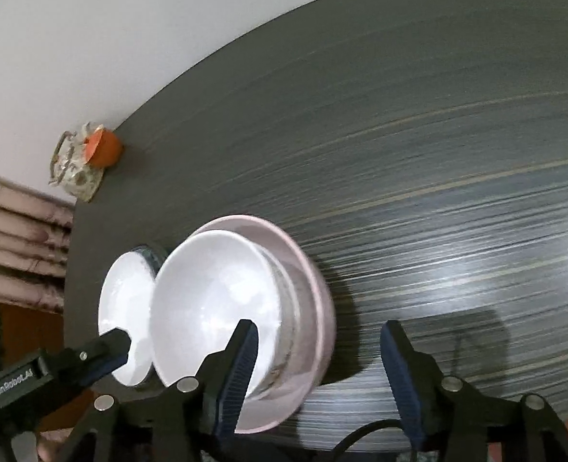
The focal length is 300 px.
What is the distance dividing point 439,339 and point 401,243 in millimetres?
82

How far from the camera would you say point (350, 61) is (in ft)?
0.994

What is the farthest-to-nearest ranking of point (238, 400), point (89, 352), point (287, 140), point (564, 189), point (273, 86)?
point (273, 86), point (287, 140), point (89, 352), point (564, 189), point (238, 400)

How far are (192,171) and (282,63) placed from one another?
0.623 ft

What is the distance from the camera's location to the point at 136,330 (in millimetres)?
363

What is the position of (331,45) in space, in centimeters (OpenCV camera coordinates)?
(5.4, -24.1, 32.7)

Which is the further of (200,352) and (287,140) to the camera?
(287,140)

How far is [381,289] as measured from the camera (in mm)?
221

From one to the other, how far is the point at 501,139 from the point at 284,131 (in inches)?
8.79

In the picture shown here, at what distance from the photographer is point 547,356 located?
0.137 m

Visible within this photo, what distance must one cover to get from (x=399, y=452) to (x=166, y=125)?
559 millimetres

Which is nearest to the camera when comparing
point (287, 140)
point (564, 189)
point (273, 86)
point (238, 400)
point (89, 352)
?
point (238, 400)

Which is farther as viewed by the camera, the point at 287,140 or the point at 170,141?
the point at 170,141

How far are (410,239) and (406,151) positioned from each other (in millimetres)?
80

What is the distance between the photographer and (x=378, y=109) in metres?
0.266

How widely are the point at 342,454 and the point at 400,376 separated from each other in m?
0.202

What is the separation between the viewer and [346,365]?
0.218 metres

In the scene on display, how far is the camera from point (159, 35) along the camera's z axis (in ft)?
1.382

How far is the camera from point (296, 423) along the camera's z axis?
0.225 metres

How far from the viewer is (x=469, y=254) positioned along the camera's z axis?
7.55 inches

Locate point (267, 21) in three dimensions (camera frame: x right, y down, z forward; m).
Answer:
(-0.039, -0.360, 0.420)

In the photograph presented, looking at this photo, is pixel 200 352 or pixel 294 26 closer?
pixel 200 352

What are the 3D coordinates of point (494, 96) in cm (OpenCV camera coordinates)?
(19.2, -13.2, 20.7)
